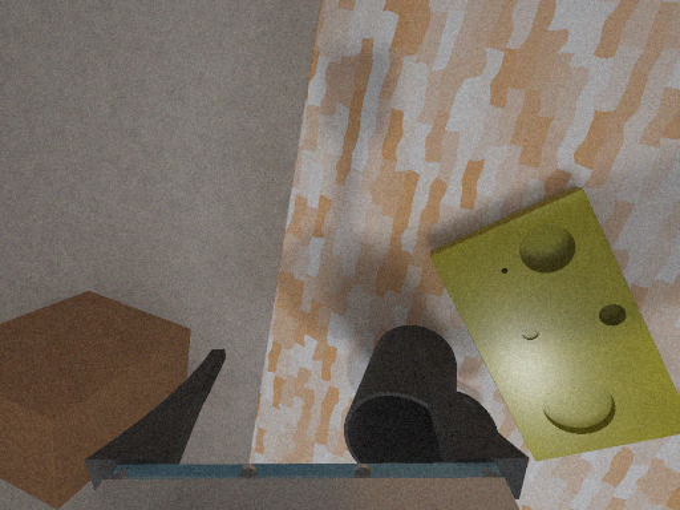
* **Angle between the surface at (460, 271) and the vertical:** 90 degrees
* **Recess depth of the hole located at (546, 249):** 1.4 cm
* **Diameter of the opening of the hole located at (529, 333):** 1.3 cm
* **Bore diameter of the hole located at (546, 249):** 3.9 cm
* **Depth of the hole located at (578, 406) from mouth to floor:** 0.8 cm
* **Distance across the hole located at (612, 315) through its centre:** 1.8 cm
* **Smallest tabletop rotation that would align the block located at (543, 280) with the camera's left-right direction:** 60 degrees
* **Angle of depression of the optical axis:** 67 degrees
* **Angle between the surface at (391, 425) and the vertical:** 0 degrees
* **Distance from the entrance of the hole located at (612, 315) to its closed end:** 1.3 cm
